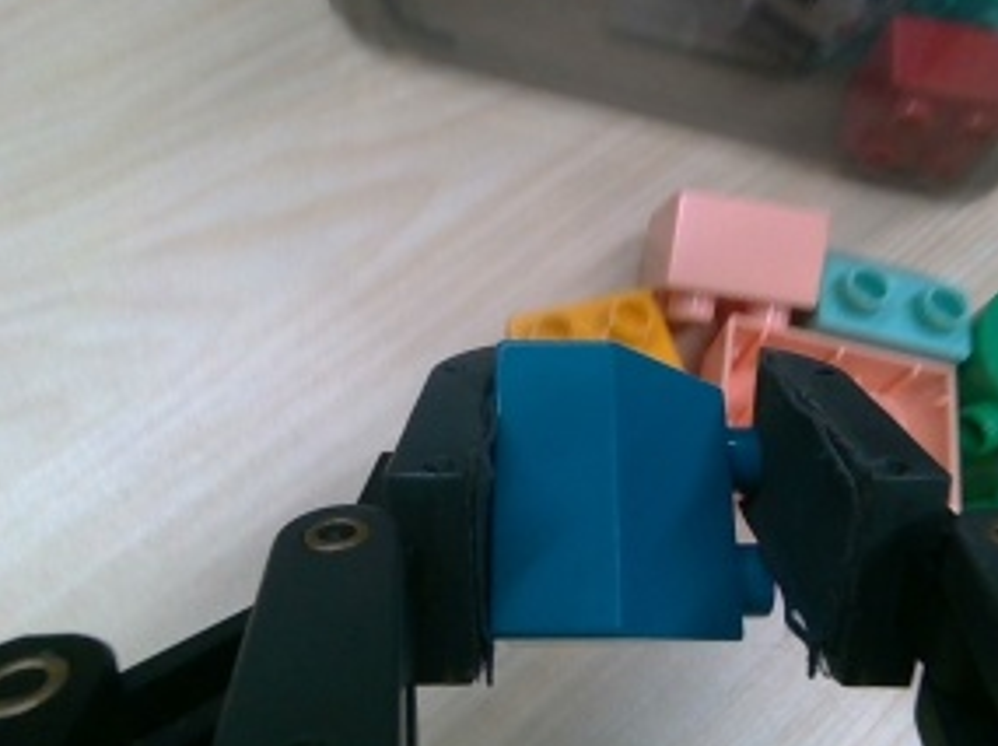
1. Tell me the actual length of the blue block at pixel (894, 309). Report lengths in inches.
1.1 inches
